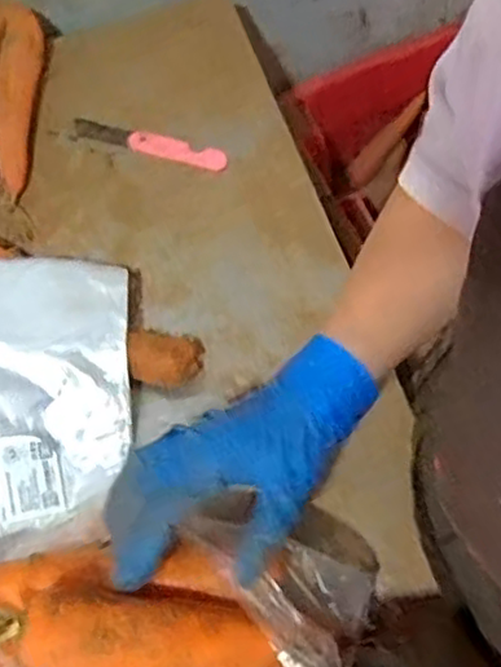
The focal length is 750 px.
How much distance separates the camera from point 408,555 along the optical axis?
0.489 m

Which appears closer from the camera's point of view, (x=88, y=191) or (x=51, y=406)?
(x=51, y=406)

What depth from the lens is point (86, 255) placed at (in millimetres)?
620

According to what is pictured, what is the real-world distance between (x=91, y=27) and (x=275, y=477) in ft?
1.713

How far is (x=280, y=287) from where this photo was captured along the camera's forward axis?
593 mm

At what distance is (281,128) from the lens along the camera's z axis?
2.163 feet

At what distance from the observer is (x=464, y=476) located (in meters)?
0.275

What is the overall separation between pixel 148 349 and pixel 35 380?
0.269ft

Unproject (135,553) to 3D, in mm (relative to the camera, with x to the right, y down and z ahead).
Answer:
(-61, 118, 400)

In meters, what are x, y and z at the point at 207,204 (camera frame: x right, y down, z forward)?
(-0.036, -0.109, 0.642)

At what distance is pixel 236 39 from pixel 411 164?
34.6 centimetres

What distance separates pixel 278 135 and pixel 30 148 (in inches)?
8.59

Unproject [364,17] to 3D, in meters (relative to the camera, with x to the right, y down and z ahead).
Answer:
(0.133, -0.368, 0.881)

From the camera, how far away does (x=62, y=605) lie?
1.266 ft

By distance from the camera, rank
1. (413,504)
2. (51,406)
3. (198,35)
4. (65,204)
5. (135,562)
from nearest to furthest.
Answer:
(135,562) < (413,504) < (51,406) < (65,204) < (198,35)

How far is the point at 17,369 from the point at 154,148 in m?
0.239

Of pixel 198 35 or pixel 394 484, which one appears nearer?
pixel 394 484

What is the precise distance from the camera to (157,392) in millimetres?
565

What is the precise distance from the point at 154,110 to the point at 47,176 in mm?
113

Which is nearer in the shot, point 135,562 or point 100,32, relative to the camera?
point 135,562

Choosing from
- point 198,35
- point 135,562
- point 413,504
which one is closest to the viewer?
point 135,562

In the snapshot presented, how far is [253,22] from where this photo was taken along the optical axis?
2.719ft

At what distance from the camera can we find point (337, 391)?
42.1cm
